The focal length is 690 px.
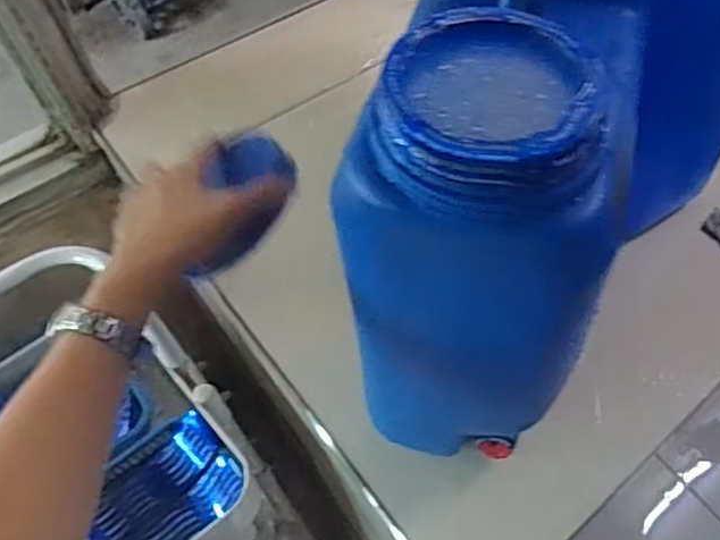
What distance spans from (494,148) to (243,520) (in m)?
0.620

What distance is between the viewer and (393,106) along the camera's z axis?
0.318 m

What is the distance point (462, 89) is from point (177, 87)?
72.8cm

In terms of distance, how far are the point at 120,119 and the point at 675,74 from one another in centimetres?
69.5

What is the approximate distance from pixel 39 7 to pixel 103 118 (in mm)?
167

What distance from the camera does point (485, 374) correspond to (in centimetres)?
50.6

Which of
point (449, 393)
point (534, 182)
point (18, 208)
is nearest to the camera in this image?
point (534, 182)

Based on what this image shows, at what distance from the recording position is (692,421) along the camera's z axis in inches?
93.40

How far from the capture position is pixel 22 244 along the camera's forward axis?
3.222 feet

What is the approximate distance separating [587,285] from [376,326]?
6.52 inches

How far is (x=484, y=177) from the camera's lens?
0.307m

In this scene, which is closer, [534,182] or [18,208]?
[534,182]

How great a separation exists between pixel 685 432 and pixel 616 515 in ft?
3.675

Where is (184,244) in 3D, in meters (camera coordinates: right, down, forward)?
(-0.107, -0.018, 0.459)

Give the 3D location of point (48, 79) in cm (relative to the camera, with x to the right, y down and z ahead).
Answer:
(-36.6, -23.3, 88.0)

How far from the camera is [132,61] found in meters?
2.515

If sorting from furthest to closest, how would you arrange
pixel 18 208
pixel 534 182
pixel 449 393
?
pixel 18 208 > pixel 449 393 > pixel 534 182

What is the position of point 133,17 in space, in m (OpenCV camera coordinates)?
(-0.786, -0.908, 2.535)

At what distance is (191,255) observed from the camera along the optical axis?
46.3 cm

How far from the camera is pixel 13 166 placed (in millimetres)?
980

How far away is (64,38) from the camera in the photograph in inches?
33.78

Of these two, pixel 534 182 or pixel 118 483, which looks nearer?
pixel 534 182
